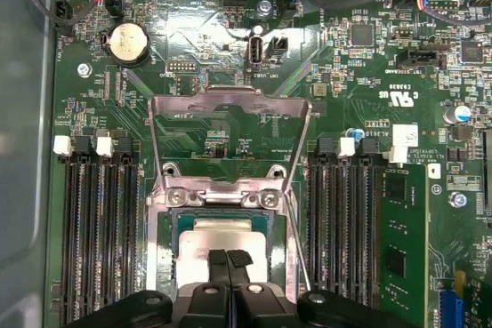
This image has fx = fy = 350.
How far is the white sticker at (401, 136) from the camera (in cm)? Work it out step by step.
Actual span ≈ 1.3 cm
Endpoints: (392, 136), (417, 136)
Apparent span = 417 - 392 = 25 px
Distance = focal length × actual span / apparent span = 350 × 1.3 / 25 = 18.2 cm
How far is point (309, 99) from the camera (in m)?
0.184
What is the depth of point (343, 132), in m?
0.183
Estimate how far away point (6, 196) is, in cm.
15.0
